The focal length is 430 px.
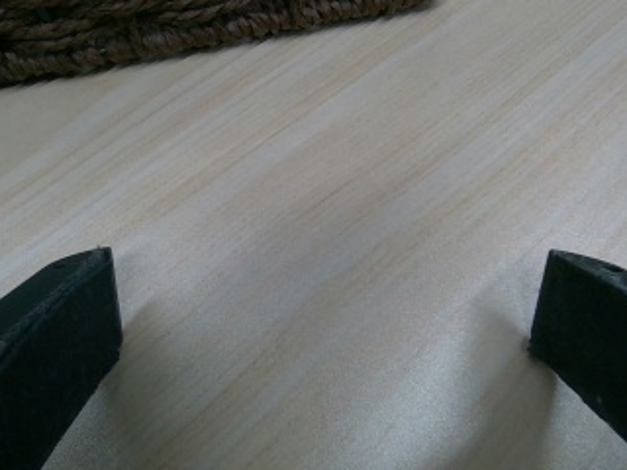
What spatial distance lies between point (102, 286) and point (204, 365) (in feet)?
0.101

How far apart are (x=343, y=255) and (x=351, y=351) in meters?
0.024

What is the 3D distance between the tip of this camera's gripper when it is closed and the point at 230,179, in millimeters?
35

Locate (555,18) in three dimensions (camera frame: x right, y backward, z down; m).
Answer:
(0.086, -0.155, -0.077)

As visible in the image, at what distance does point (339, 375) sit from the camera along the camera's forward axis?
9.6cm

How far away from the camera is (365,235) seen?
0.112 meters

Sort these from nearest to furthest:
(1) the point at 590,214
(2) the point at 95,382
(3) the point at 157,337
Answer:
1. (2) the point at 95,382
2. (3) the point at 157,337
3. (1) the point at 590,214

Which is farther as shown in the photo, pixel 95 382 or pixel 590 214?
pixel 590 214

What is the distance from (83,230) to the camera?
0.110 meters

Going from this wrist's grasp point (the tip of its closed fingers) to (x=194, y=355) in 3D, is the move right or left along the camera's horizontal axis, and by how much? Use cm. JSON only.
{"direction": "left", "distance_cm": 3.0}

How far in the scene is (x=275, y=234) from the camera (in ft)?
0.366

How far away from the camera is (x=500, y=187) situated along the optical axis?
12.1 centimetres

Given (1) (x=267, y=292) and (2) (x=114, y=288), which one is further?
(1) (x=267, y=292)

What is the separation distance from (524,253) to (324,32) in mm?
98

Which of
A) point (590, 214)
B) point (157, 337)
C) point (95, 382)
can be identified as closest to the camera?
point (95, 382)

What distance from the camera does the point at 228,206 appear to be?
0.115 metres

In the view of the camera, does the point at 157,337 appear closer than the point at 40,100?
Yes

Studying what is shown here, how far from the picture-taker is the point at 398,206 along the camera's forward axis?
11.7cm

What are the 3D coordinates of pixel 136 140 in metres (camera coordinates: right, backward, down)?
(-0.053, -0.124, -0.028)

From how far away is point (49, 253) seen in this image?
4.18 inches

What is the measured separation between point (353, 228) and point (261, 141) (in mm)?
38

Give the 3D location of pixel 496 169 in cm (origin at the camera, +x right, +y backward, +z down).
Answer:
(5.2, -12.4, -1.9)

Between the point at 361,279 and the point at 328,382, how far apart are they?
2.6cm

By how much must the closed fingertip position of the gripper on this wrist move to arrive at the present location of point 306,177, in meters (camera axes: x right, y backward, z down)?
(-0.005, -0.006, -0.024)

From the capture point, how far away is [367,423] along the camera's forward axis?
9.2cm

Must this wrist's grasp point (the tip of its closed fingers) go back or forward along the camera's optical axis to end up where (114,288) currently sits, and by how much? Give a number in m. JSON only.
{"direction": "back", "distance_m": 0.032}

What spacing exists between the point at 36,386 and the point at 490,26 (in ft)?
0.552
